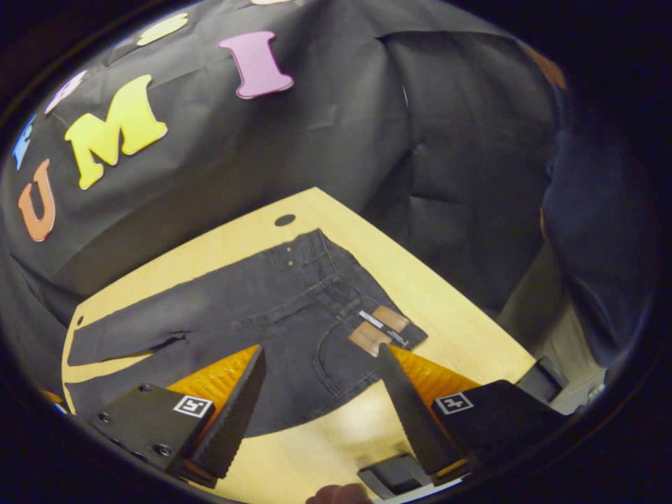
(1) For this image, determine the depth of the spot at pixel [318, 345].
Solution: Approx. 24.2 cm.
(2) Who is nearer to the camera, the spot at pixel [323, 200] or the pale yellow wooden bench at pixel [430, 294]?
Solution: The pale yellow wooden bench at pixel [430, 294].
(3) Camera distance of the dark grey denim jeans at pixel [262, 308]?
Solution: Approx. 30.4 cm.
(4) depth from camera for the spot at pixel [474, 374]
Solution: Approx. 17.7 cm.
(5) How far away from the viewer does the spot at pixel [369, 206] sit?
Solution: Approx. 74.3 cm.
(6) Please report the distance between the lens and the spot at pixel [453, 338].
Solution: Approx. 22.2 cm.
